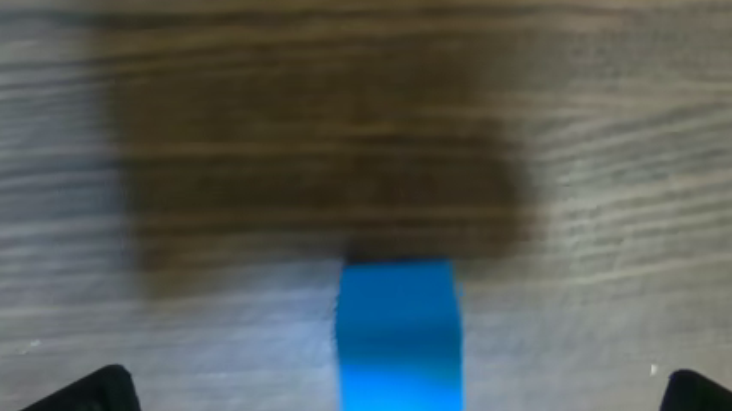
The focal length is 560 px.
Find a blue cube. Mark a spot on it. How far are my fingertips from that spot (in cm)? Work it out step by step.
Where the fingertips would meet: pixel (403, 399), depth ≈ 9.9 cm
Blue cube: pixel (400, 339), depth ≈ 11.1 cm
Ahead = object depth - fingertip depth = 11.1 - 9.9 = 1.2 cm
Right of the fingertips ≈ -0.1 cm
Down from the fingertips ≈ -0.8 cm
Distance = √(ahead² + right² + down²) = √(1.2² + (-0.1)² + (-0.8)²) = 1.4 cm
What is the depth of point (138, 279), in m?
0.13
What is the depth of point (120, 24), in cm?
11.3
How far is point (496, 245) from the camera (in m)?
0.13
